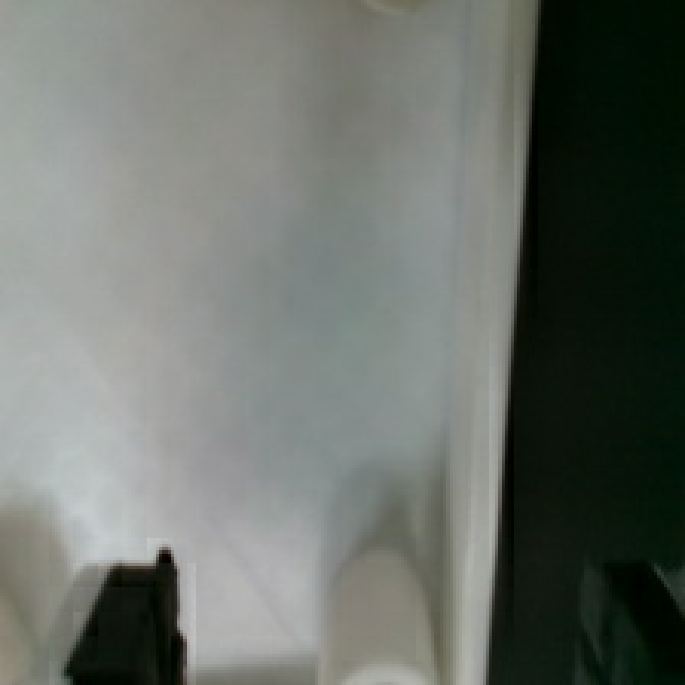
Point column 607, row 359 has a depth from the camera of 14 centimetres.
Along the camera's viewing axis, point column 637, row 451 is 15 centimetres out.
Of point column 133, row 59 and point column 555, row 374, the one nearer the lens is point column 133, row 59.
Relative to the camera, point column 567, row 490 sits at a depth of 15 centimetres.
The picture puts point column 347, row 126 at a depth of 13 centimetres.
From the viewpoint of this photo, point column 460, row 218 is 13 centimetres away.
